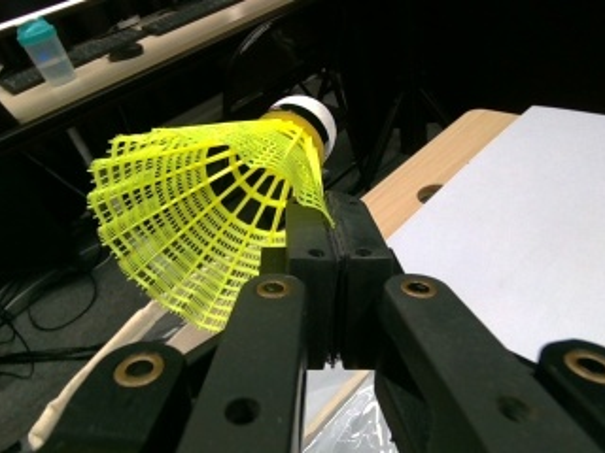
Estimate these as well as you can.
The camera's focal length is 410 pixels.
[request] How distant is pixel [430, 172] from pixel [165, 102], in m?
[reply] About 1.161 m apart.
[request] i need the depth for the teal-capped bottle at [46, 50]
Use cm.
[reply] About 102.4 cm from the camera.
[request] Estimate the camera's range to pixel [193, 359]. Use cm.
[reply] I'd estimate 7.0 cm.
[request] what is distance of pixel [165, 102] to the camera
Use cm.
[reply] That's 147.4 cm.
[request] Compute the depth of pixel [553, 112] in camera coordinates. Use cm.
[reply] It's 62.7 cm away.
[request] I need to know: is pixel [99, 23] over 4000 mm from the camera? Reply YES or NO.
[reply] NO
